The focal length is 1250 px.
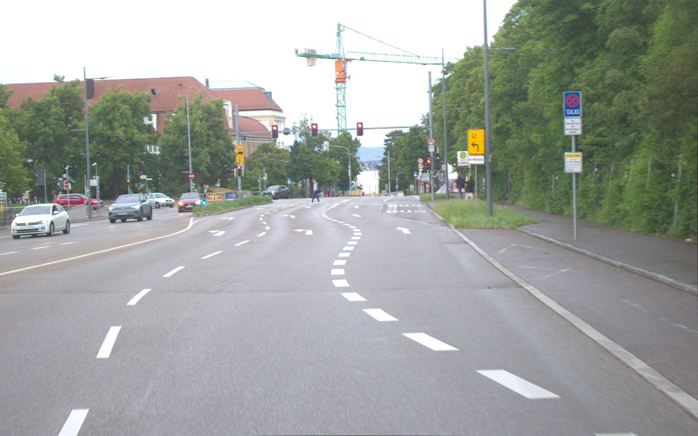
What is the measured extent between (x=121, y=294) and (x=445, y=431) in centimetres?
1175

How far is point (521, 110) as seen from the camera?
73.8 meters

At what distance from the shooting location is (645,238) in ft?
96.1

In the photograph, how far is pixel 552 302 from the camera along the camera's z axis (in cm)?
1661

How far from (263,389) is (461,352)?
265 centimetres

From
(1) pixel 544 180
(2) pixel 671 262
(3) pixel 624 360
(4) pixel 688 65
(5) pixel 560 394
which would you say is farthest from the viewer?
(1) pixel 544 180

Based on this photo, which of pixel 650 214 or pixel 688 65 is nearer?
pixel 688 65

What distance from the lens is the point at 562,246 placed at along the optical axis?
97.8ft

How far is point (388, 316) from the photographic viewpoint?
50.6 feet

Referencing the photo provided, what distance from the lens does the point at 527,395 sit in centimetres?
943

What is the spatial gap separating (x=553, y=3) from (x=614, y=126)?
30.9 ft

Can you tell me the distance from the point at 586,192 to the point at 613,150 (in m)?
8.10

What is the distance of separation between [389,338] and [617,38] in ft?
115

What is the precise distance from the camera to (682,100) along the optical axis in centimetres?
2631

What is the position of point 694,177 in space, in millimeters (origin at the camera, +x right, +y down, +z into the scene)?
(8593, -891, 30748)

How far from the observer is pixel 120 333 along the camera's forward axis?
13840 millimetres

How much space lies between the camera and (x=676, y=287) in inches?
709

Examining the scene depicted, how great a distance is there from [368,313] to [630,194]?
984 inches

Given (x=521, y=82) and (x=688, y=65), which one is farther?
(x=521, y=82)

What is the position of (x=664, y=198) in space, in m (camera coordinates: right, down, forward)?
(8.27, -0.40, 32.39)

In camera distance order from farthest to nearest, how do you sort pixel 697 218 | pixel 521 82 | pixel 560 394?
pixel 521 82, pixel 697 218, pixel 560 394

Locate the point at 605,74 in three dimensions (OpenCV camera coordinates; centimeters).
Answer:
(889, -476, 4283)

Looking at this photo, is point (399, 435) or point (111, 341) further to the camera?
point (111, 341)
